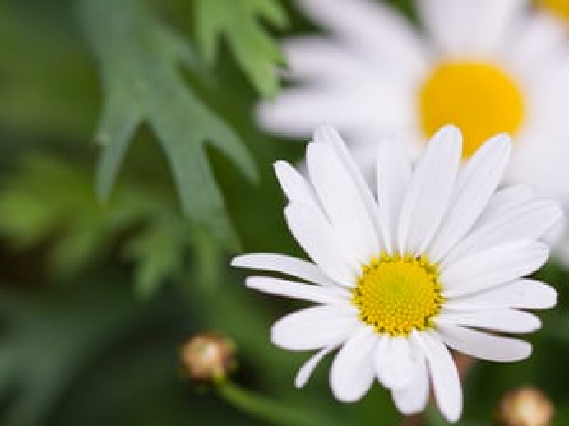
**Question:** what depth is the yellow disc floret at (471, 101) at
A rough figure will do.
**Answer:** 0.26 m

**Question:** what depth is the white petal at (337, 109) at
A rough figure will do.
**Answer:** 0.26 m

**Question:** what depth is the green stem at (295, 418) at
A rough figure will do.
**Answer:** 0.23 m

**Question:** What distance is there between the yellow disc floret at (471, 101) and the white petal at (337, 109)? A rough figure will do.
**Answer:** 0.02 m

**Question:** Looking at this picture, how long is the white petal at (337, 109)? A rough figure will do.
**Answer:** 0.02 m

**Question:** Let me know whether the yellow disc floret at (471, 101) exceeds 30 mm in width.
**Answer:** no

